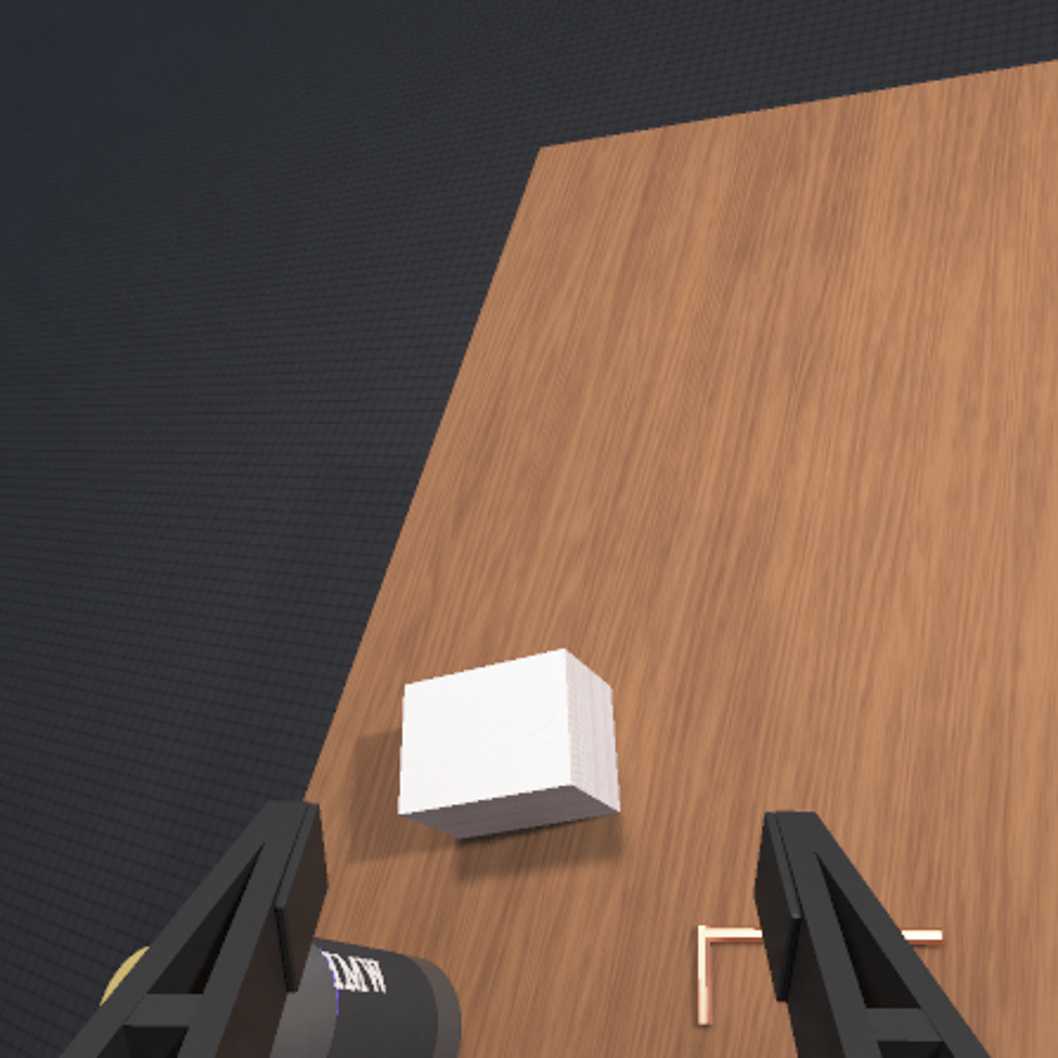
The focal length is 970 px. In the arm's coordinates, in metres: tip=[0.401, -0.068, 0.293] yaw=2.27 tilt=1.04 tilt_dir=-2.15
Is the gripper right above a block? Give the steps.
Block: at (510, 746)
Spot straight below the gripper: (849, 980)
Offset right in the picture ~ -0.092 m
Offset up in the picture ~ 0.065 m
Picture right, in the arm's axes = (cos(yaw), sin(yaw)) = (cos(2.27), sin(2.27)) = (-0.644, 0.765)
Picture up, in the arm's axes = (-sin(yaw), cos(yaw)) = (-0.765, -0.644)
Move = offset right * picture right + offset up * picture up = -0.092 * (-0.644, 0.765) + 0.065 * (-0.765, -0.644) = (0.010, -0.112) m
Goal = tip + move = (0.401, -0.068) + (0.010, -0.112) = (0.411, -0.180) m
Distance to move = sqrt(0.010**2 + (-0.112)**2) = 0.112 m
Lined up (within 0.02 m)? 0.112 >= 0.02, so no
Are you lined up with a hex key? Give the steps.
Hex key: at (753, 936)
Spot straight below the gripper: (849, 980)
Offset right in the picture ~ -0.026 m
Offset up in the picture ~ 0.011 m
Picture right, in the arm's axes = (cos(yaw), sin(yaw)) = (cos(2.27), sin(2.27)) = (-0.644, 0.765)
Picture up, in the arm's axes = (-sin(yaw), cos(yaw)) = (-0.765, -0.644)
Move = offset right * picture right + offset up * picture up = -0.026 * (-0.644, 0.765) + 0.011 * (-0.765, -0.644) = (0.008, -0.027) m
Goal = tip + move = (0.401, -0.068) + (0.008, -0.027) = (0.409, -0.095) m
Distance to move = sqrt(0.008**2 + (-0.027)**2) = 0.028 m
Lined up (within 0.02 m)? 0.028 >= 0.02, so no
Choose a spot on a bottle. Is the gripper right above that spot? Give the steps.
Bottle: at (363, 1007)
Spot straight below the gripper: (849, 980)
Offset right in the picture ~ -0.126 m
Offset up in the picture ~ -0.009 m
Picture right, in the arm's axes = (cos(yaw), sin(yaw)) = (cos(2.27), sin(2.27)) = (-0.644, 0.765)
Picture up, in the arm's axes = (-sin(yaw), cos(yaw)) = (-0.765, -0.644)
Move = offset right * picture right + offset up * picture up = -0.126 * (-0.644, 0.765) + (-0.009) * (-0.765, -0.644) = (0.088, -0.091) m
Goal = tip + move = (0.401, -0.068) + (0.088, -0.091) = (0.489, -0.159) m
Distance to move = sqrt(0.088**2 + (-0.091)**2) = 0.127 m
Lined up (within 0.02 m)? 0.127 >= 0.02, so no
